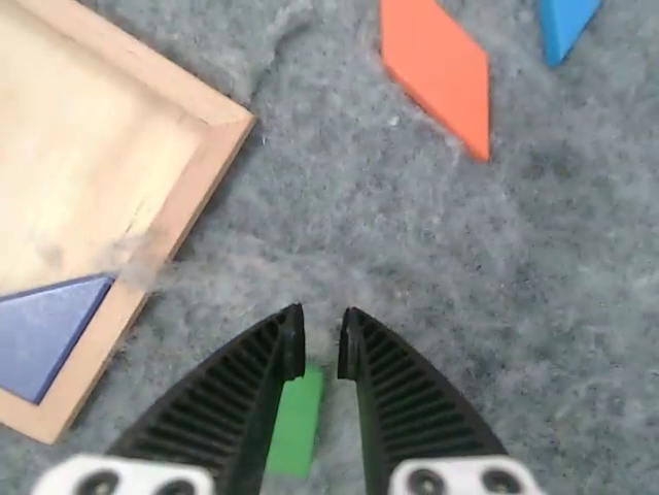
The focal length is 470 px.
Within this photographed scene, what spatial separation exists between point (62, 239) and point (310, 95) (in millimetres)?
93

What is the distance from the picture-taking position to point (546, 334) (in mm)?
170

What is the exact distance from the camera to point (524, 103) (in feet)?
0.545

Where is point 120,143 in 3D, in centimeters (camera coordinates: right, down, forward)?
(-6.5, -3.1, 15.0)

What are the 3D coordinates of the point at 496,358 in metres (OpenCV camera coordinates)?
(0.061, 0.041, 0.168)

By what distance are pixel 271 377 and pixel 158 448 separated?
0.098 ft

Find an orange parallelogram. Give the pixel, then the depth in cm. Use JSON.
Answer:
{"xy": [435, 70], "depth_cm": 15.5}

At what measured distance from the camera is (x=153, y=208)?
0.489ft

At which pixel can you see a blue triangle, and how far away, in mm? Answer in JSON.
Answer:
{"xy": [564, 24], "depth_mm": 160}

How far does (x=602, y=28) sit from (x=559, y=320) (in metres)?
0.106

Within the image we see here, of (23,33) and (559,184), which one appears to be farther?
(559,184)

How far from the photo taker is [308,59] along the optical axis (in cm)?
15.7

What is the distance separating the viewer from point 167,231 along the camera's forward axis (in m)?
0.148

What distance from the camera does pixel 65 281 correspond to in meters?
0.148

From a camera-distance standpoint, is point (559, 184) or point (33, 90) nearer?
point (33, 90)

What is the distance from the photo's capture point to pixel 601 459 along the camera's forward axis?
0.570ft

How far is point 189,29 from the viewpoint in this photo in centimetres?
15.2

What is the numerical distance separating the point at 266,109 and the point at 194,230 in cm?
4.7
